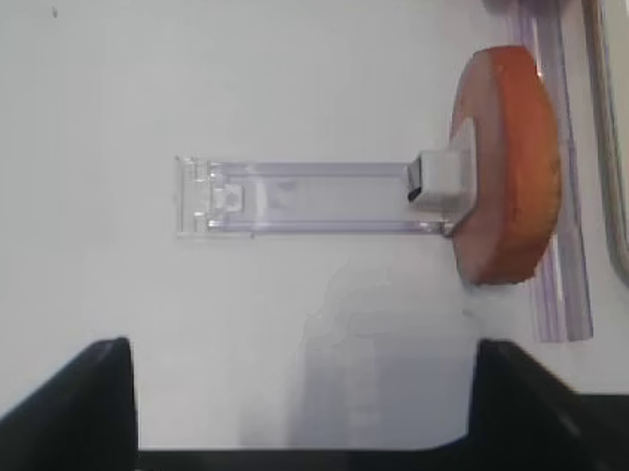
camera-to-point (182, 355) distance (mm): 325
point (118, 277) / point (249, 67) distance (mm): 118
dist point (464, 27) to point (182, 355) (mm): 210
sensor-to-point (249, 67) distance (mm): 353
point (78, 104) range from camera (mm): 346
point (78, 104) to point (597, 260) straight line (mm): 255
